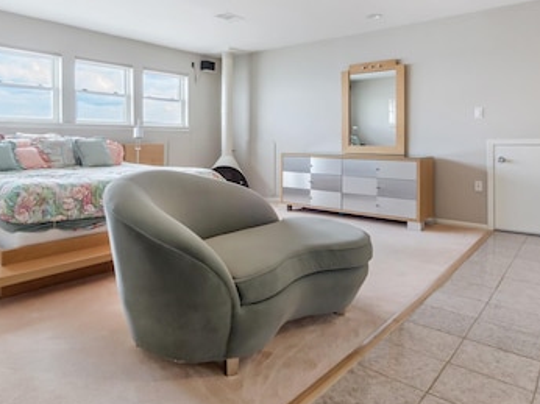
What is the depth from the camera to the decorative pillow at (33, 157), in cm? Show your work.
Edges: (15, 148), (49, 167)
True size parallel to the image plane ≈ 39.6 cm
Apparent size = √((49 − 15)² + (167 − 148)²) = 39 px
Focal length ≈ 400 px
Distance from the camera = focal length × true size / apparent size = 400 × 39.6 / 39 = 406.2 cm
